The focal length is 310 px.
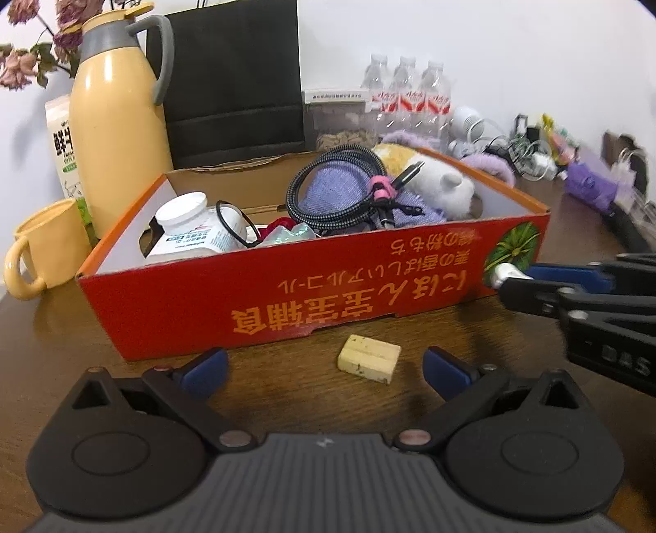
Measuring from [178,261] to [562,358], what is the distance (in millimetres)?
241

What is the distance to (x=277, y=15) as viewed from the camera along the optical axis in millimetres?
334

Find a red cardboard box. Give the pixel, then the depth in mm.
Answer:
(311, 304), 171 mm

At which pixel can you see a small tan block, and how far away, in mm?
(369,359), 159 mm

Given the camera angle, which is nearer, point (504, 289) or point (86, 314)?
point (504, 289)

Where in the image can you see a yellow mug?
(44, 246)

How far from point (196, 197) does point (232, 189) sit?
0.139 meters

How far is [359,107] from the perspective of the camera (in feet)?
1.364

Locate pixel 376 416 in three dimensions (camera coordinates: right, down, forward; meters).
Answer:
(0.025, 0.072, 0.141)

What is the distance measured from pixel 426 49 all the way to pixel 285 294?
622 millimetres

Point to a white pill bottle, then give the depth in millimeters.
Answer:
(192, 230), 199 millimeters

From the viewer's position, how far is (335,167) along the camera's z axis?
259mm

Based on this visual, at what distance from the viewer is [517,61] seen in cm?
51.1

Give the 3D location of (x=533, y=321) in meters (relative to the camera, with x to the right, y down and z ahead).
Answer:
(0.154, 0.036, 0.188)

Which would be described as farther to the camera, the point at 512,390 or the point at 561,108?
the point at 561,108

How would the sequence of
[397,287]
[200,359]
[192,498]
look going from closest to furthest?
[192,498] < [200,359] < [397,287]

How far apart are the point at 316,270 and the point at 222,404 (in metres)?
0.089

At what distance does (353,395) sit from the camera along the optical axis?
0.153 m

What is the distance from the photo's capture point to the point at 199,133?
422mm

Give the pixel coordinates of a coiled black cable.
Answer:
(340,193)

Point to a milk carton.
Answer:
(63, 148)

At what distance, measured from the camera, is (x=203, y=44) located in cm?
34.9

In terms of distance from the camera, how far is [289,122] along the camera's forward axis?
0.437 metres
